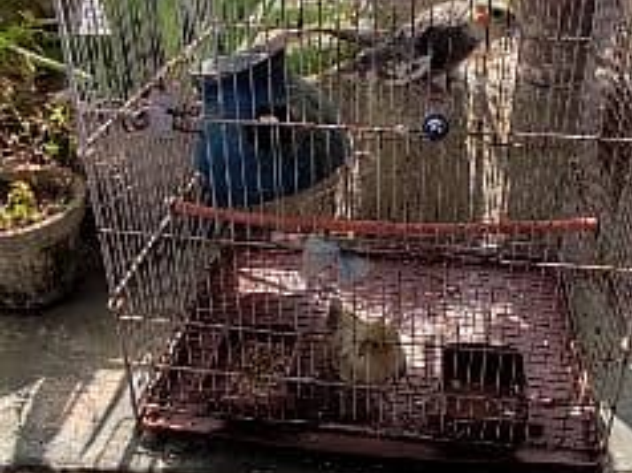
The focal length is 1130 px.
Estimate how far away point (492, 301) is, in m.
1.086
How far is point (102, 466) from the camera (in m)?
0.949
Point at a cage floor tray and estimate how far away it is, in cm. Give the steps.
Location: (423, 407)
Edge pixels: (173, 349), (582, 376)
Span in the image = √((582 − 173)² + (376 − 349)²) = 410 px
Real span ≈ 36.6 cm
Distance = focal length × real span ÷ span in the image = 1130 × 36.6 ÷ 410 = 100.9 cm
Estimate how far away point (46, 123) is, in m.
1.162
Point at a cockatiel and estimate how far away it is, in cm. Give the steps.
Location: (436, 41)
Edge pixels: (357, 73), (508, 9)
Span in the image = √((508 − 357)² + (73 − 9)²) = 164 px
Real span ≈ 16.2 cm
Distance = focal length × real span ÷ span in the image = 1130 × 16.2 ÷ 164 = 111.6 cm
